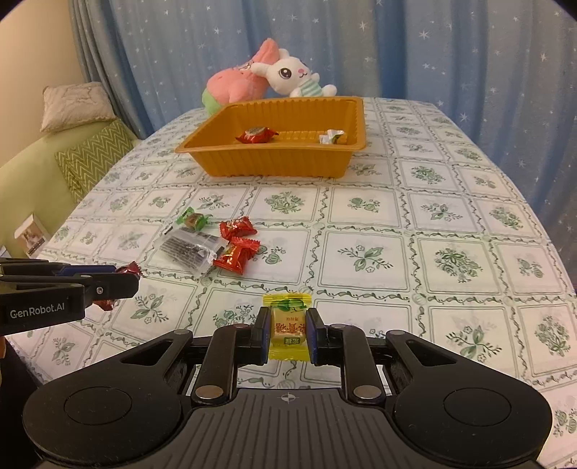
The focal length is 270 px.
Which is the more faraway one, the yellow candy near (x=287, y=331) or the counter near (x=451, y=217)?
The counter.
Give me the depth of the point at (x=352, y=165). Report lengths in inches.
15.3 in.
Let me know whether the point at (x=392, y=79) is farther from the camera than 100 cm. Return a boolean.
False
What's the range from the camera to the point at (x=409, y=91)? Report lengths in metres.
0.678 m.
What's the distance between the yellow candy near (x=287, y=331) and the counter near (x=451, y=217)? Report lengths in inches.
10.4 in.
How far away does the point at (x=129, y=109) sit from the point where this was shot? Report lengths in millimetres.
1155 mm.
